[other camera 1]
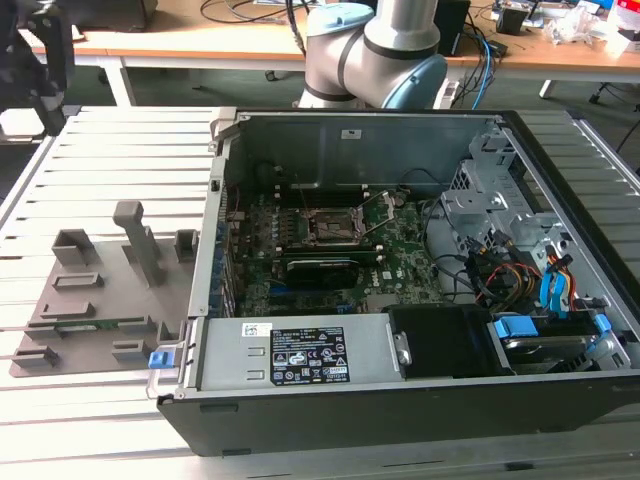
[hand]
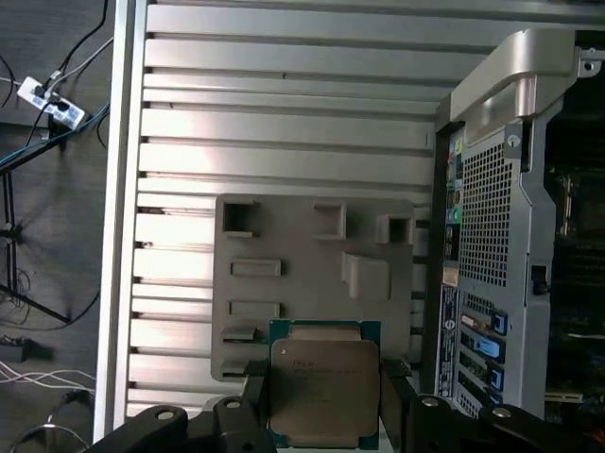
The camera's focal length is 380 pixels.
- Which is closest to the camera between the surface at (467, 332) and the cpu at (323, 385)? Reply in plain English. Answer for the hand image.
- For the surface at (467, 332) versus the cpu at (323, 385), closer to the camera is the cpu at (323, 385).
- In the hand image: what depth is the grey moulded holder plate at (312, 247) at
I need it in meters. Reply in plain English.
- The grey moulded holder plate at (312, 247) sits 0.410 m from the camera.
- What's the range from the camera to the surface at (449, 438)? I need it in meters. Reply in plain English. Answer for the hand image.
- The camera's distance to the surface at (449, 438) comes out to 0.094 m.
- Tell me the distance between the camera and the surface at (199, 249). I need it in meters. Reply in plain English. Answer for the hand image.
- The surface at (199, 249) sits 0.419 m from the camera.
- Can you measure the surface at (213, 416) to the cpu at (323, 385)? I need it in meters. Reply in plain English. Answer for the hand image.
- The distance of the surface at (213, 416) from the cpu at (323, 385) is about 0.051 m.
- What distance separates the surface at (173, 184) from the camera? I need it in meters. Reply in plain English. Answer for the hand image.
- The surface at (173, 184) is at a depth of 0.421 m.
